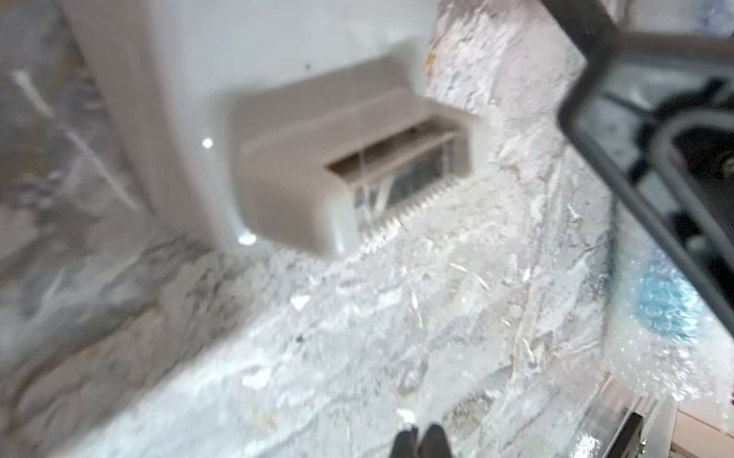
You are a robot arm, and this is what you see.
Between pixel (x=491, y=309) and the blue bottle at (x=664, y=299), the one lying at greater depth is the blue bottle at (x=664, y=299).
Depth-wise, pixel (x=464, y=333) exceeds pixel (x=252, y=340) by 6 centimetres.
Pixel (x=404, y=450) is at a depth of 9 centimetres.
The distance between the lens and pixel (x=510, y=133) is 16 centimetres.
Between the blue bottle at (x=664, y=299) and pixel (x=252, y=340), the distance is 24 centimetres.
